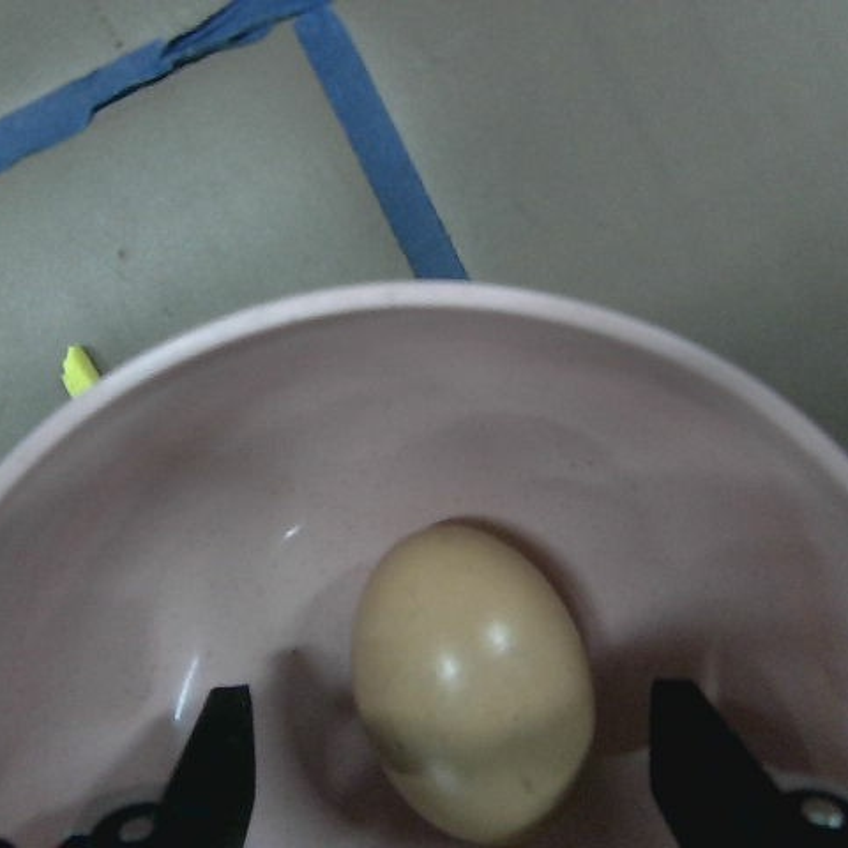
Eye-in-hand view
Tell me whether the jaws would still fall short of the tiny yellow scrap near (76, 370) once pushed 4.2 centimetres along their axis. Nope.
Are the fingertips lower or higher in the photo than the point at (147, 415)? Lower.
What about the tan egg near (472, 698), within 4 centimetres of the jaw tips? Yep.
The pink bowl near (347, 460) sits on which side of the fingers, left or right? Left.
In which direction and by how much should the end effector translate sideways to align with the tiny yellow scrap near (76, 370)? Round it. Left: 8 centimetres.
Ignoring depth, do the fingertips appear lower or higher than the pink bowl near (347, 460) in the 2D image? Lower.
